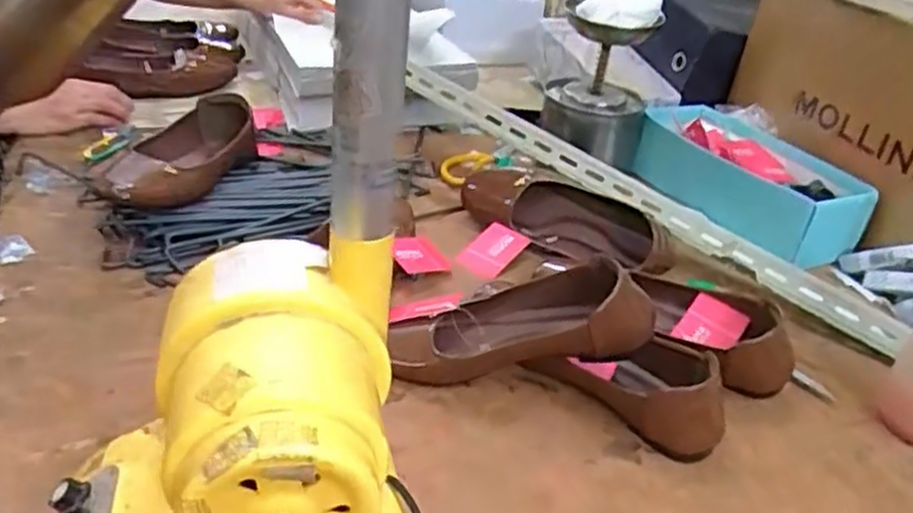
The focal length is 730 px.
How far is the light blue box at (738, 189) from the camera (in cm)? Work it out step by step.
Edges: (642, 128), (860, 239)
True size across the line of sight ≈ 31.6 cm
Apparent size = √((860 − 642)² + (239 − 128)²) = 245 px
Distance from the camera = focal length × true size / apparent size = 730 × 31.6 / 245 = 94.2 cm
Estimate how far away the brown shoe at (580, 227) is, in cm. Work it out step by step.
Edges: (462, 185), (674, 257)
True size across the line of sight ≈ 25.4 cm
Apparent size = √((674 − 462)² + (257 − 185)²) = 224 px
Distance from the camera = focal length × true size / apparent size = 730 × 25.4 / 224 = 82.8 cm
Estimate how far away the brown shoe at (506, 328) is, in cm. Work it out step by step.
Edges: (391, 363), (649, 296)
True size across the line of sight ≈ 22.8 cm
Apparent size = √((649 − 391)² + (363 − 296)²) = 267 px
Distance from the camera = focal length × true size / apparent size = 730 × 22.8 / 267 = 62.3 cm
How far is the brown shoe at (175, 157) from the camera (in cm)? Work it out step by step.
Edges: (104, 196), (245, 99)
True size across the line of sight ≈ 19.2 cm
Apparent size = √((245 − 104)² + (196 − 99)²) = 171 px
Distance from the camera = focal length × true size / apparent size = 730 × 19.2 / 171 = 82.0 cm
